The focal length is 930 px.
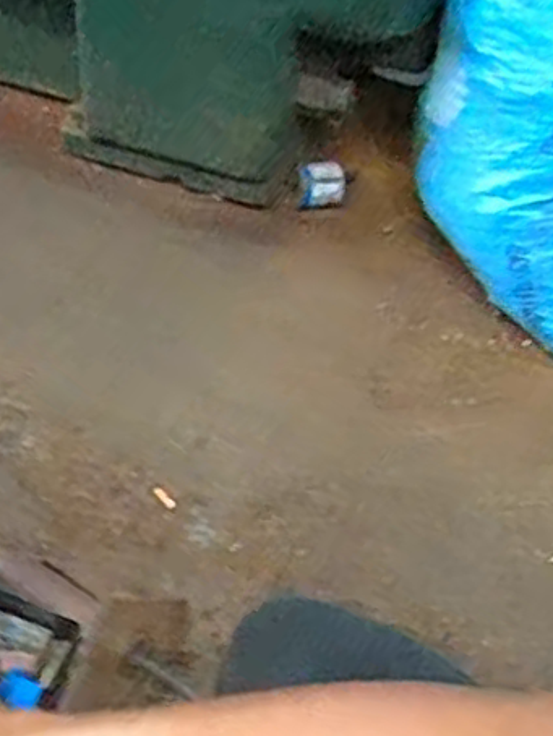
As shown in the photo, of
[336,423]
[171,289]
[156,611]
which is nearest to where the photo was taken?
[156,611]

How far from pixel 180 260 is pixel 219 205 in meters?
0.145

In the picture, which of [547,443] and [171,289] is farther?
[171,289]

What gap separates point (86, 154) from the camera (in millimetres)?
1631

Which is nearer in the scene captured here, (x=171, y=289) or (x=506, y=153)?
(x=506, y=153)

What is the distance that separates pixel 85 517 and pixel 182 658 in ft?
0.721

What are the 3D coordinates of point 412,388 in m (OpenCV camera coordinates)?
(0.193, 0.032, 1.357)

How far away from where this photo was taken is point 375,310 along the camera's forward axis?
4.879ft

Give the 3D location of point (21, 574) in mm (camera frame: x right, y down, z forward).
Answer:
(-280, 227, 996)

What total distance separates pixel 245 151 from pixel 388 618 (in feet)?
2.687

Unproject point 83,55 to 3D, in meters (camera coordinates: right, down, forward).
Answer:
(-0.315, -0.502, 1.534)

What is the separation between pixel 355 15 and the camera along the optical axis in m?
1.377

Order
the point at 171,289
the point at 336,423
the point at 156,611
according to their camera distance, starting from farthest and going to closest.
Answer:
1. the point at 171,289
2. the point at 336,423
3. the point at 156,611

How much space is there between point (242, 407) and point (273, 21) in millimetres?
572

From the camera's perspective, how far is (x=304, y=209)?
163.1 cm

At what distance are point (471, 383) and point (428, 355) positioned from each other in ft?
0.262

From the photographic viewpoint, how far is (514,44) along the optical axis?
1.283 metres

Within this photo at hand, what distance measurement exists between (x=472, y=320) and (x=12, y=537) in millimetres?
780

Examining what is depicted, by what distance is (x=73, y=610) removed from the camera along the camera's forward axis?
3.206ft

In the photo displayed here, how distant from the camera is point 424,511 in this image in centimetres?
119.9

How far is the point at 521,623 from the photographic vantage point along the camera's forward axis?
43.21 inches

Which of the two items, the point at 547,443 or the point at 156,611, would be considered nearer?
the point at 156,611

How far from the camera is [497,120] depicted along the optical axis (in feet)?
4.261
